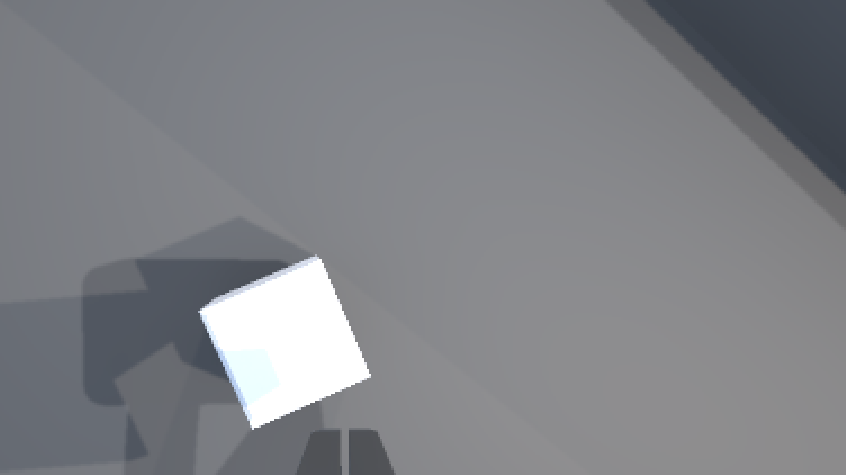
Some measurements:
* **end effector to the bin at (532, 185) axial:** 2.4 in
* **the cube at (284, 341) left-right offset from the gripper axis:** 0.4 in to the left
* **gap fingertips point (671, 156):** 4.1 in
* **fingertip advance needed to reach the cube at (284, 341):** 0.9 in
